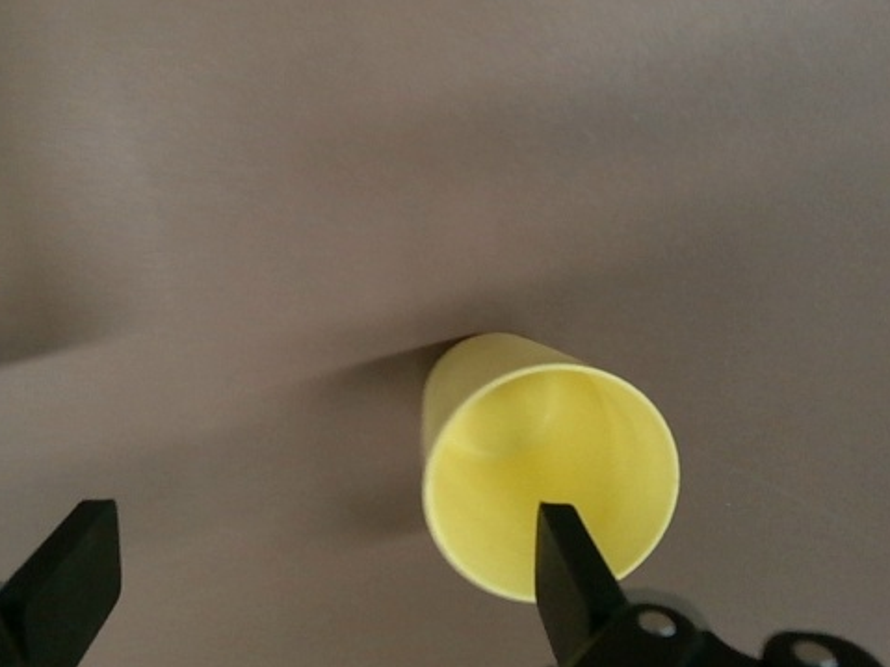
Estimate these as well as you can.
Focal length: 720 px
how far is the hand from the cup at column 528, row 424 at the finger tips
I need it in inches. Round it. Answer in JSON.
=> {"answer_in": 6}
